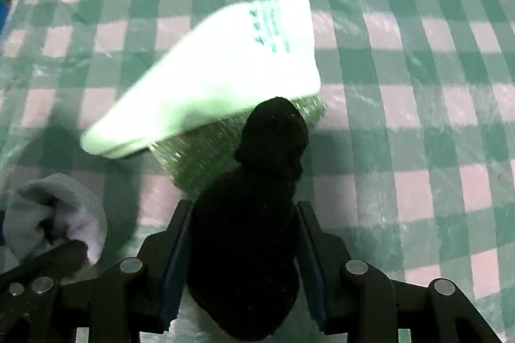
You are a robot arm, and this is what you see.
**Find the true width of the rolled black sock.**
1.6 inches

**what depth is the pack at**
6.9 inches

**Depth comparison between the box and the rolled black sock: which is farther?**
the box

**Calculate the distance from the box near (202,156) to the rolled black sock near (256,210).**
3.4 inches

